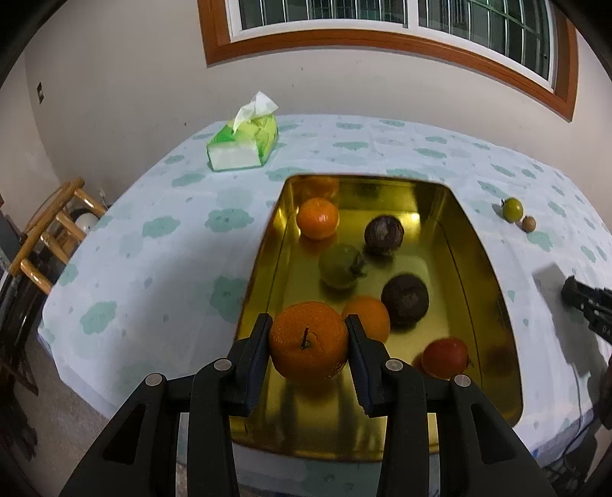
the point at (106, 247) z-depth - 26 cm.
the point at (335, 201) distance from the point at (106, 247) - 34 cm.
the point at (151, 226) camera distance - 28 cm.
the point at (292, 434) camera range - 12 cm.
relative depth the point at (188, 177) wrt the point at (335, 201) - 11 cm.
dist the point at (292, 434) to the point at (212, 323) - 11 cm.
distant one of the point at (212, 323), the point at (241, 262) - The point at (241, 262).
